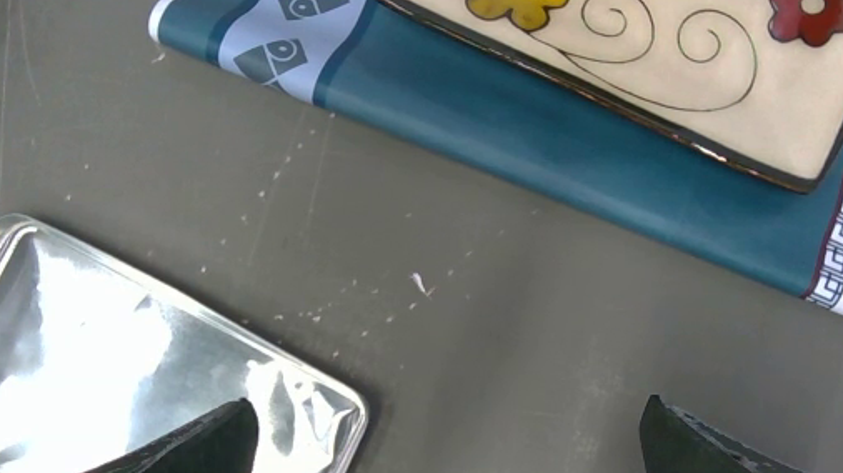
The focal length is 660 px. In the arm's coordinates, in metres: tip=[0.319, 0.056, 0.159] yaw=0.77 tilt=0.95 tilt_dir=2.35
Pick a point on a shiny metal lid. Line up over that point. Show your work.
Shiny metal lid: at (117, 372)
Where the gripper would land: (459, 395)
Offset right in the picture ≈ -0.156 m
Offset up in the picture ≈ 0.011 m
Picture right, in the arm's axes = (cos(yaw), sin(yaw)) = (cos(0.77), sin(0.77)) = (0.718, 0.696)
Picture up, in the arm's axes = (-sin(yaw), cos(yaw)) = (-0.696, 0.718)
Move = offset right × picture right + offset up × picture up = -0.156 × (0.718, 0.696) + 0.011 × (-0.696, 0.718) = (-0.120, -0.101) m
New position = tip + move = (0.319, 0.056) + (-0.120, -0.101) = (0.199, -0.045) m
Length of the move = √((-0.120)² + (-0.101)²) = 0.157 m
Lined up to begin with (within 0.02 m)? 0.157 ≥ 0.02, so no
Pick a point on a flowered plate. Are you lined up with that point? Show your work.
Flowered plate: at (632, 37)
Where the gripper would land: (459, 395)
Offset right in the picture ≈ 0.075 m
Offset up in the picture ≈ 0.156 m
Picture right, in the arm's axes = (cos(yaw), sin(yaw)) = (cos(0.77), sin(0.77)) = (0.718, 0.696)
Picture up, in the arm's axes = (-sin(yaw), cos(yaw)) = (-0.696, 0.718)
Move = offset right × picture right + offset up × picture up = 0.075 × (0.718, 0.696) + 0.156 × (-0.696, 0.718) = (-0.055, 0.164) m
New position = tip + move = (0.319, 0.056) + (-0.055, 0.164) = (0.264, 0.220) m
Length of the move = √((-0.055)² + 0.164²) = 0.173 m
Lined up (within 0.02 m)? 0.173 ≥ 0.02, so no
